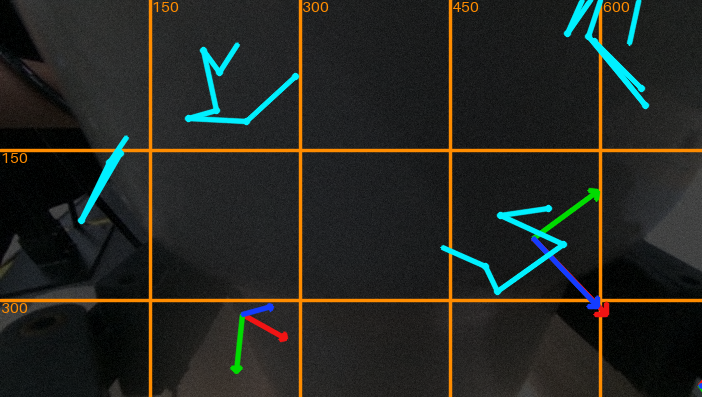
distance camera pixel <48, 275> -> About 1255 mm from the camera.
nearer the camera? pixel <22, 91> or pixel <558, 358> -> Pixel <558, 358> is nearer.
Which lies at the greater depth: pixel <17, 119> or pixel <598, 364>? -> pixel <17, 119>
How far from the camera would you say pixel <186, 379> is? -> Looks like 183 mm.
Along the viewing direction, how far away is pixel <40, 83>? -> Roughly 323 mm.
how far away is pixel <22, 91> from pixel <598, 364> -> About 476 mm, straight-line.
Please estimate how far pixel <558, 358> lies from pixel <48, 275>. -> Around 1598 mm.
